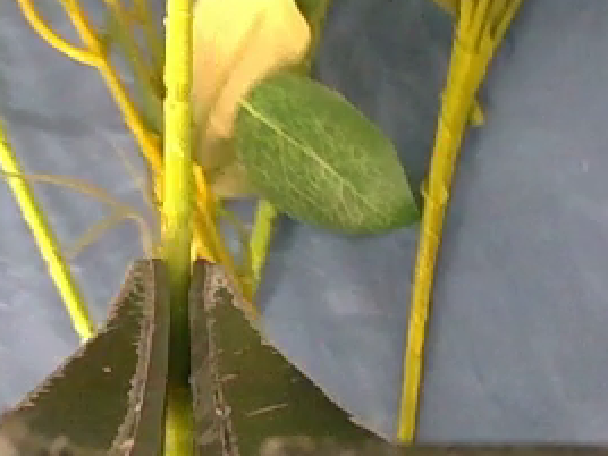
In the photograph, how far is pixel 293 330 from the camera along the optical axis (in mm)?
235

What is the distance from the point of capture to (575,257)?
0.734 feet

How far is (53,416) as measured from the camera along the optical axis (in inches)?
3.25

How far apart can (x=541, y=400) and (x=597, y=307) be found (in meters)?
0.026

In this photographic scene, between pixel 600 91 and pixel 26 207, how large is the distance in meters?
0.156

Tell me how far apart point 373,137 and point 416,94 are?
2.1cm

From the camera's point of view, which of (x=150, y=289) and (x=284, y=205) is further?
(x=284, y=205)

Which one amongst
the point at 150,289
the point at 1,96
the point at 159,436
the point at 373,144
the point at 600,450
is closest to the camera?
the point at 600,450

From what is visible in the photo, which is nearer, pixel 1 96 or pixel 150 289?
pixel 150 289

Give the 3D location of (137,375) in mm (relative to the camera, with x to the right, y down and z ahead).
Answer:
(-18, 16, 93)

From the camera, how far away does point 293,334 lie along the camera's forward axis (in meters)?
0.235

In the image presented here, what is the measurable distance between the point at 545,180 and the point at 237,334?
0.138 meters

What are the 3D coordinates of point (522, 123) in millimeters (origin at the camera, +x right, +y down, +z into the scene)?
(54, -26, 228)

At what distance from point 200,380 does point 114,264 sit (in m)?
0.157

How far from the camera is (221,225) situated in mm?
234

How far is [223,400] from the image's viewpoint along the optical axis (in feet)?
0.289

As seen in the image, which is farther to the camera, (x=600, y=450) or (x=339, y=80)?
(x=339, y=80)

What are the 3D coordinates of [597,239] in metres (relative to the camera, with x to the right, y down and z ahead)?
(0.070, 0.002, 0.223)

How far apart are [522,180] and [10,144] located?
0.143 m

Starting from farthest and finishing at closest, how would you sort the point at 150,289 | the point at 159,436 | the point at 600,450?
the point at 150,289, the point at 159,436, the point at 600,450

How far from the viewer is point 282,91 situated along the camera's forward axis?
0.726 ft

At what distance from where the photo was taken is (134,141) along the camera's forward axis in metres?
0.248

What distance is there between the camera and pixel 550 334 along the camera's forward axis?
22.3cm
